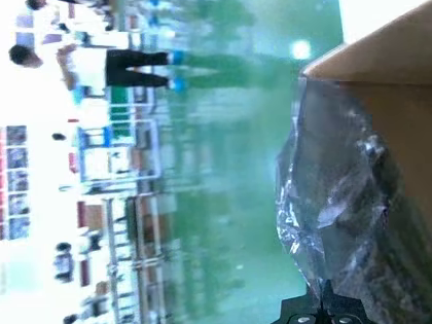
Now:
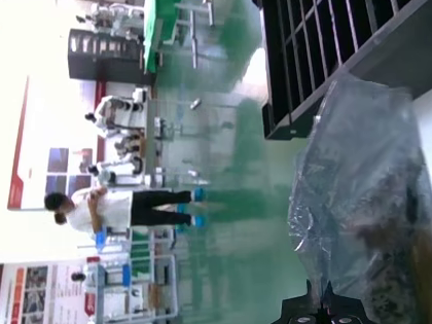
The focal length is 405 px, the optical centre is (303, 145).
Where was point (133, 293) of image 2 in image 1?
[115, 155]
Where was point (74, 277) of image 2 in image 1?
[55, 137]
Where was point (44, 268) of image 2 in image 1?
[23, 127]
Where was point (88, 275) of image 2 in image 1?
[69, 135]
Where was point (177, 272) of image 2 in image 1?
[158, 137]
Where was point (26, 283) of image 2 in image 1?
[7, 140]
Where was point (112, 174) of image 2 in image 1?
[85, 34]
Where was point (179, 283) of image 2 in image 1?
[161, 148]
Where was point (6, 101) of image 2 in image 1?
out of view
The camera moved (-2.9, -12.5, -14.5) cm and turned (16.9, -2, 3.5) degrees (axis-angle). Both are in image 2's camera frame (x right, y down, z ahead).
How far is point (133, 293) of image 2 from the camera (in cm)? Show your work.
In image 1: (115, 155)
Lens distortion: small
Without the rotation = (115, 155) rotated by (-16.9, 2, -3.5) degrees = (127, 290)
Shift in x = 127 − 133 = -6 px, too small to triangulate
Estimated depth ≈ 608.9 cm
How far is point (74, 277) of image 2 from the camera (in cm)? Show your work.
In image 1: (55, 137)
Lens distortion: small
Without the rotation = (55, 137) rotated by (-16.9, 2, -3.5) degrees = (67, 274)
Shift in x = 67 − 74 = -7 px, too small to triangulate
Estimated depth ≈ 619.6 cm
